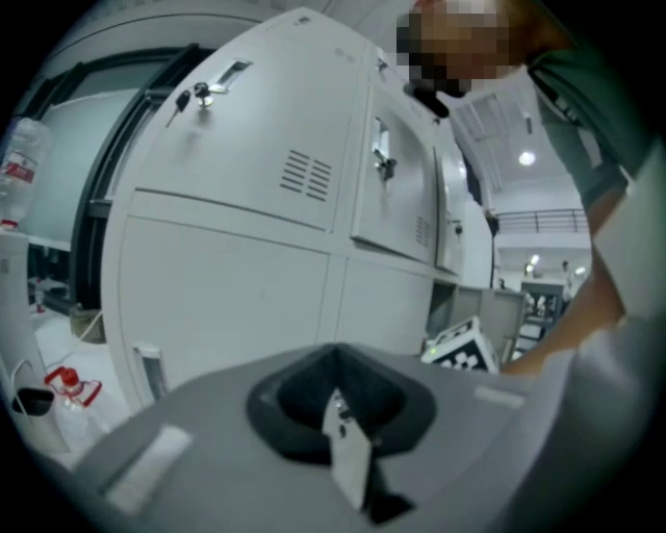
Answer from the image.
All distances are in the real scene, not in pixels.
Point (395, 248) and point (223, 234) sit about 10.6in from each other.
Comparing point (305, 288) with point (395, 248), the object at greater depth is point (395, 248).
From the lens, point (223, 234) is about 5.9in away.
The camera is separated from point (334, 128) by 8.3in.
In camera coordinates, point (189, 248) has a depth of 5.2in.
In the real scene, point (189, 248) and point (204, 329) are separated by 3.6in, point to point.
The distance between the lens and point (309, 269) is 8.0in.
Point (204, 329) sits 5.5in from the camera.
